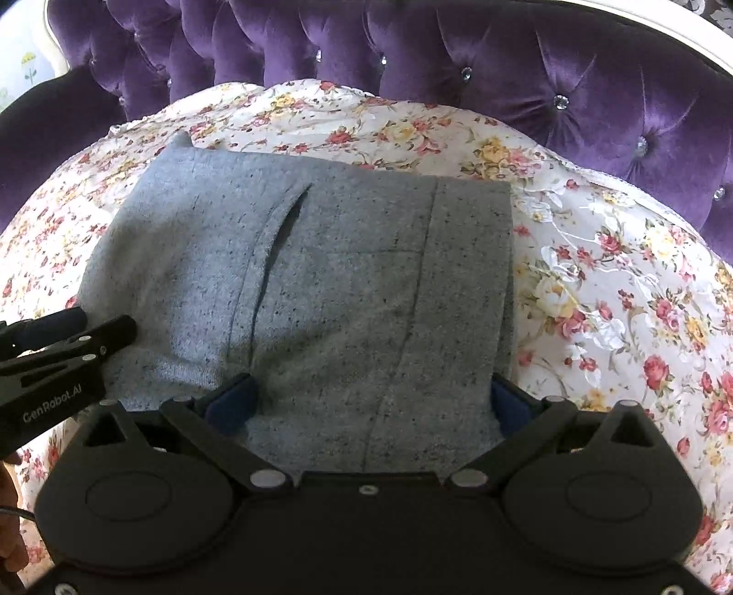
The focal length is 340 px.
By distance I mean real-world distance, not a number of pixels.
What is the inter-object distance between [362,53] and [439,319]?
352mm

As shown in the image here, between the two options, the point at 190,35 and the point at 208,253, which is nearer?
the point at 208,253

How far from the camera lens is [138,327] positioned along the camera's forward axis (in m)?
0.161

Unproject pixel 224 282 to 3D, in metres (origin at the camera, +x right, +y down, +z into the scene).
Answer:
(-0.067, -0.007, 0.147)

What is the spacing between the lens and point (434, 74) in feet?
0.973

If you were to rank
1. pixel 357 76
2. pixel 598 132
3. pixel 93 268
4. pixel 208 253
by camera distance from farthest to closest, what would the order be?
pixel 357 76, pixel 598 132, pixel 93 268, pixel 208 253

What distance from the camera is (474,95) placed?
0.286 m

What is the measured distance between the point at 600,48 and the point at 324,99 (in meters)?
0.301

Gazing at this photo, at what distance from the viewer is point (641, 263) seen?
0.200 meters

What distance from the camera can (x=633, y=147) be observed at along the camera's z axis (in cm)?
22.0

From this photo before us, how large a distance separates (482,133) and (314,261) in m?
0.216

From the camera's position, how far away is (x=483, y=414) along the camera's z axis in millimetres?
109

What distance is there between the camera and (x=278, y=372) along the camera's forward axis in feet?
0.425

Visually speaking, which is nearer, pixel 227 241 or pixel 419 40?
pixel 227 241

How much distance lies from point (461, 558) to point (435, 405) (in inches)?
3.01

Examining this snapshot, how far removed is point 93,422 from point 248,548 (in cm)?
5.6

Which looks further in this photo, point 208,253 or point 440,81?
point 440,81

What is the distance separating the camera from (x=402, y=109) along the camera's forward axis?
30.2cm

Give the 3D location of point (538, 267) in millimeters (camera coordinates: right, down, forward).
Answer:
(108, -20, 201)

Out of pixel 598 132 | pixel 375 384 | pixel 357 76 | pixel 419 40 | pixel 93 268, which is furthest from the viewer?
pixel 357 76

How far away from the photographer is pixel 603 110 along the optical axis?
0.217m

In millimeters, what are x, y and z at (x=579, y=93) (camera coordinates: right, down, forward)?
(187, -183, 222)

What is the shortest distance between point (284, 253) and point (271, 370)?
2.07 inches
